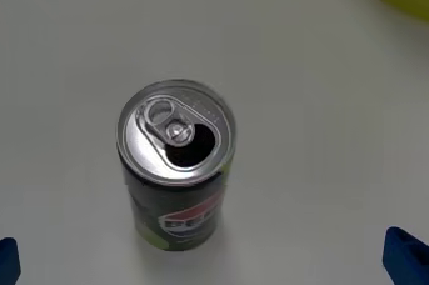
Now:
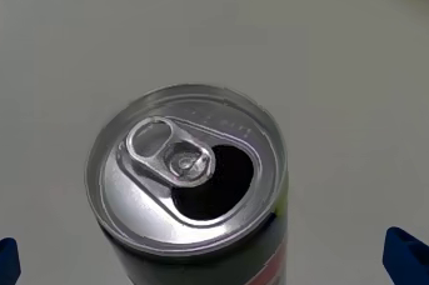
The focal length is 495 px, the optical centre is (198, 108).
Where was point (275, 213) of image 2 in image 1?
[221, 172]
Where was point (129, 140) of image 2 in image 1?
[146, 110]
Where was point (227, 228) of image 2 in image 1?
[191, 174]
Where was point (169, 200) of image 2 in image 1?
[162, 151]
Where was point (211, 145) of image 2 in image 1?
[194, 123]
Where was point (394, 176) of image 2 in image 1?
[315, 153]
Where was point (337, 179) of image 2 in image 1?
[275, 146]
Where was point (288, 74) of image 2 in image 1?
[262, 57]
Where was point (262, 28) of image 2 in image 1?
[252, 12]
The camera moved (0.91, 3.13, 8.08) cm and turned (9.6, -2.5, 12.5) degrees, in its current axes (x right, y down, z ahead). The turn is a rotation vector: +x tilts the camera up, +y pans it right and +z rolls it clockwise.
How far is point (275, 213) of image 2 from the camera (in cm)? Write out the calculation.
Match in image 1: (221, 172)
Lens distortion: small
With the camera's turn undone = (221, 172) rotated by (-9.6, 2.5, -12.5) degrees = (267, 249)
Disparity in y = 249 - 213 = 36 px
Pixels from centre = 249 - 108 = 141 px
Depth = (focal length * move down - pixels from centre * move ahead) / disparity = (495 * 3.13 - 141 * 8.08) / 36 = (1549.35 - 1139.28) / 36 = 410.07 / 36 = 11.4 cm
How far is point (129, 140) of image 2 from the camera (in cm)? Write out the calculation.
Match in image 1: (146, 110)
Lens distortion: small
With the camera's turn undone = (146, 110) rotated by (-9.6, 2.5, -12.5) degrees = (178, 202)
Disparity in y = 202 - 140 = 62 px
Pixels from centre = 202 - 108 = 94 px
Depth = (focal length * move down - pixels from centre * move ahead) / disparity = (495 * 3.13 - 94 * 8.08) / 62 = (1549.35 - 759.52) / 62 = 789.83 / 62 = 12.7 cm
